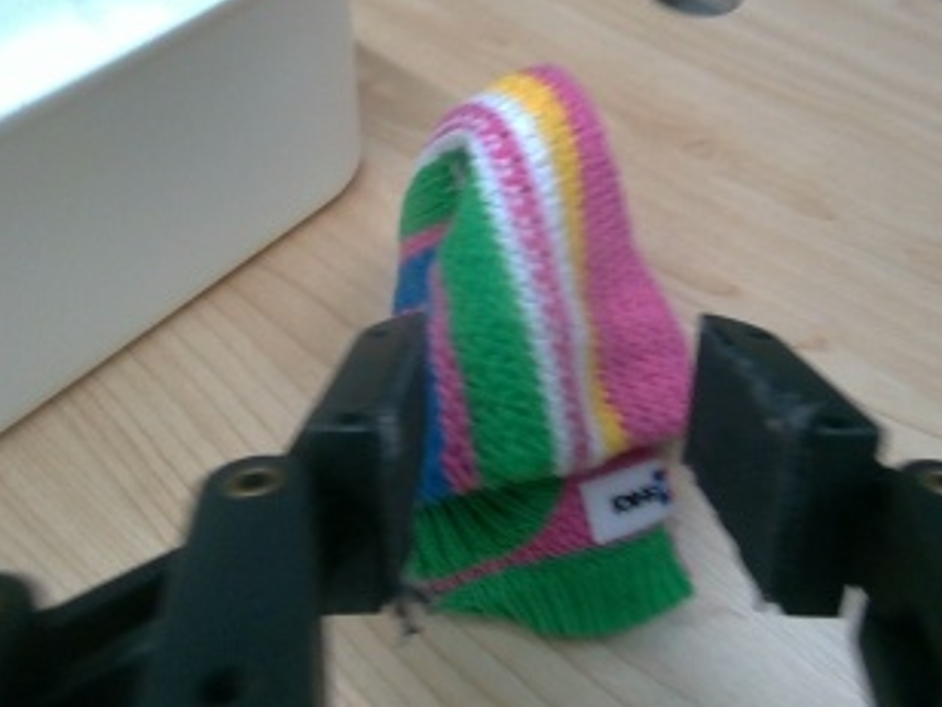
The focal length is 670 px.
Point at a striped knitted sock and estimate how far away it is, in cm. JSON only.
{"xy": [555, 344], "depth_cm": 13.7}
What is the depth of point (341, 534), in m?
0.076
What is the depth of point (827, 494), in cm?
7.4
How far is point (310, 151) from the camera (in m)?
0.215
